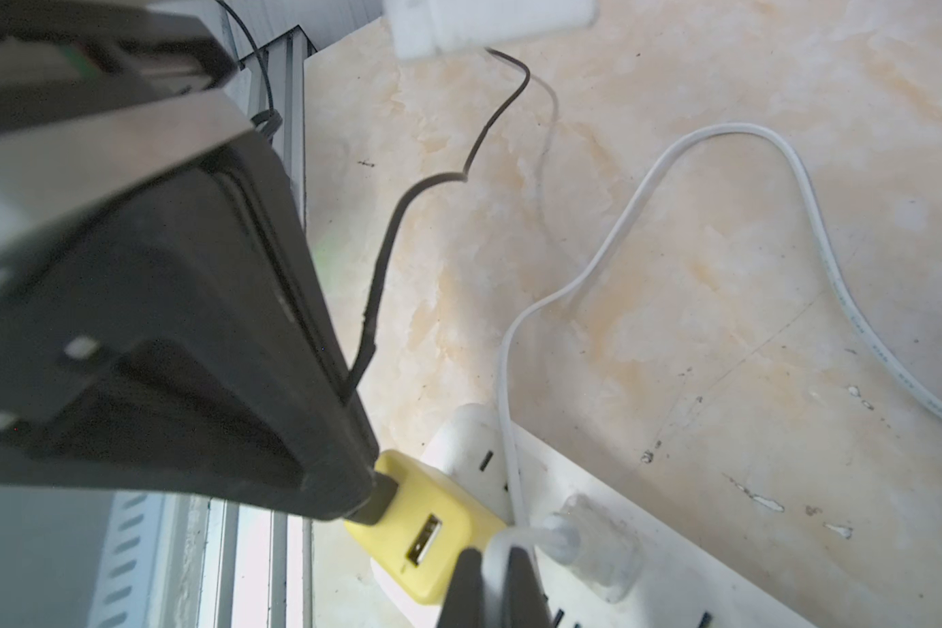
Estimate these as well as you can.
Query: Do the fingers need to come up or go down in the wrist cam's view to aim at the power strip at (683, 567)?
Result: down
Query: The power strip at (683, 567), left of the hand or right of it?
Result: right
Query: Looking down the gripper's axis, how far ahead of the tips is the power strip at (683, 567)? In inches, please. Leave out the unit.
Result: 1.3
